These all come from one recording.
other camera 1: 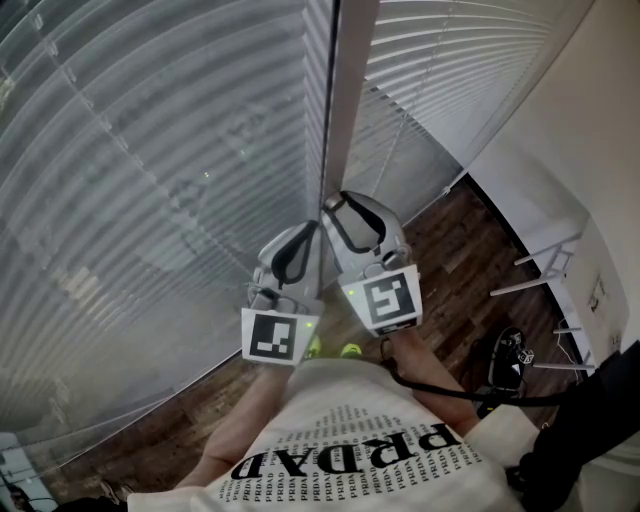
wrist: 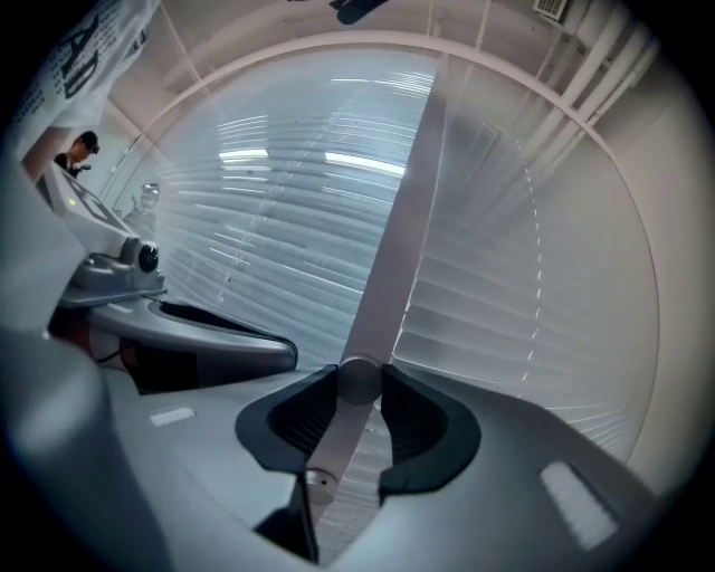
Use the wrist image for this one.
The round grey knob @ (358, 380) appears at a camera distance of 10 cm.
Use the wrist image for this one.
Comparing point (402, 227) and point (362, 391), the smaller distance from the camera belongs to point (362, 391).
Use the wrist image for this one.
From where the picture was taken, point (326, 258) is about 16 cm away.
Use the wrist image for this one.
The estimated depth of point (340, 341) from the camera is 14 cm.
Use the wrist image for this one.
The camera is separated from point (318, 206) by 17 cm.
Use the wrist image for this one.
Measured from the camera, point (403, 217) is 12 cm away.
